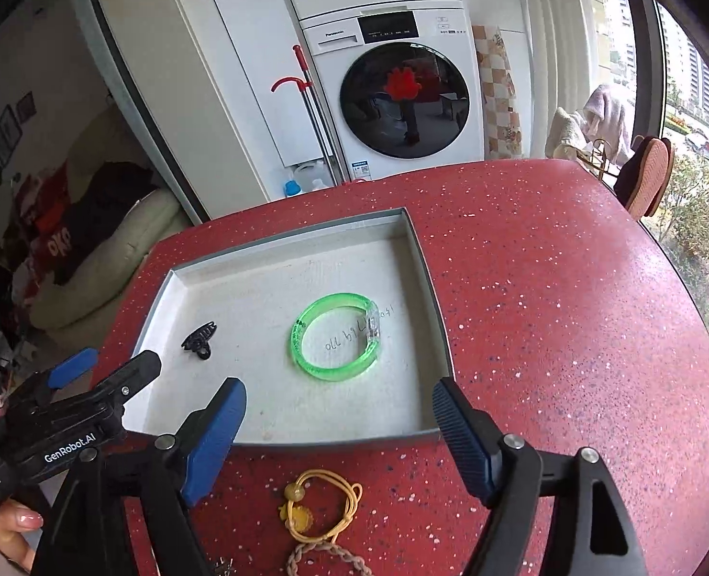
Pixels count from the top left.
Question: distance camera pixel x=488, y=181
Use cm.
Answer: Around 34.7 centimeters.

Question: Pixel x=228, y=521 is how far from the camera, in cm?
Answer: Around 15.0 centimeters.

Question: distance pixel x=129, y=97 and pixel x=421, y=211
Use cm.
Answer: Around 103.1 centimeters.

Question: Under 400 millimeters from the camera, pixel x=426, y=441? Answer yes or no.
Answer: Yes.

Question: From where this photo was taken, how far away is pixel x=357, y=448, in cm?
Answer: Around 16.5 centimeters.

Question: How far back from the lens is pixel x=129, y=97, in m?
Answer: Around 0.607 meters.

